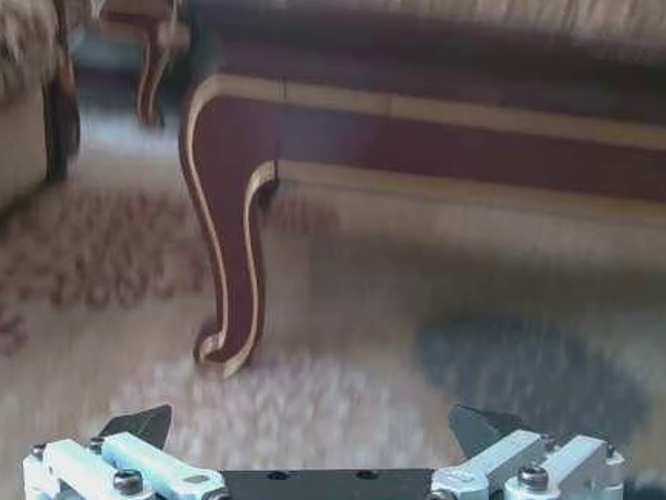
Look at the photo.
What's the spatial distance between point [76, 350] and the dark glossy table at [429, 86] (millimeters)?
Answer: 606 mm
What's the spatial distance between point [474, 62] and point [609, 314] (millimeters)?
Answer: 756 mm
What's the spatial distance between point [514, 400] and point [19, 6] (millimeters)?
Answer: 1024 mm
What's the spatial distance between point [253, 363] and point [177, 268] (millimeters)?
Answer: 336 mm
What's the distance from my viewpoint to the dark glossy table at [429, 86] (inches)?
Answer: 27.9 in
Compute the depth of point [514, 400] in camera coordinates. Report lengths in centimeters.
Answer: 91.7 cm
